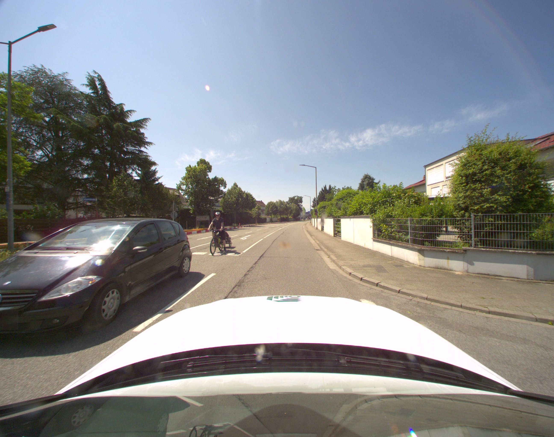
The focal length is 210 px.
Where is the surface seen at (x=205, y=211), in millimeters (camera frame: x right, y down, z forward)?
(-12164, -938, 33258)

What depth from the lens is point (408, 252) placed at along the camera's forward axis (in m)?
6.71

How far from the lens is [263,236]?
18.2 meters

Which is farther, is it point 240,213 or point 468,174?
point 240,213

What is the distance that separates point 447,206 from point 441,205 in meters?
0.19

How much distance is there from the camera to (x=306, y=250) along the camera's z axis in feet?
33.8

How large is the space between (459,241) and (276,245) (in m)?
8.26

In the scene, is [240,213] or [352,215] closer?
[352,215]

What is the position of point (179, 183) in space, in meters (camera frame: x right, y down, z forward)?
(-14.60, -4.81, 29.87)

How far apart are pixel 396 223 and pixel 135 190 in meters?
24.4

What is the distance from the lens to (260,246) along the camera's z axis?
1148cm

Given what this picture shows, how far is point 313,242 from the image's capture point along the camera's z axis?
529 inches

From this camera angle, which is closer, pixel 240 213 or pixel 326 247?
pixel 326 247

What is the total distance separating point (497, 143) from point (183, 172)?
3343 cm

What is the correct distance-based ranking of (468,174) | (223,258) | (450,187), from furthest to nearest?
(223,258) → (450,187) → (468,174)

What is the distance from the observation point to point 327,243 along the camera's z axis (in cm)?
1229

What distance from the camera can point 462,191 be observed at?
18.5ft

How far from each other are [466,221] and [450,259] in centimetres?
113

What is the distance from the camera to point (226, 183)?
34.6 meters

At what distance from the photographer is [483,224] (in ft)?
17.8

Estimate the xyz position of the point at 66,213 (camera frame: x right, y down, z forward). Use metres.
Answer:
(-21.19, -0.33, 20.47)

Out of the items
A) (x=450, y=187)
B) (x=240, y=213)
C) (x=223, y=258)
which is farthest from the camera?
(x=240, y=213)

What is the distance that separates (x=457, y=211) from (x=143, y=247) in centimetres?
791
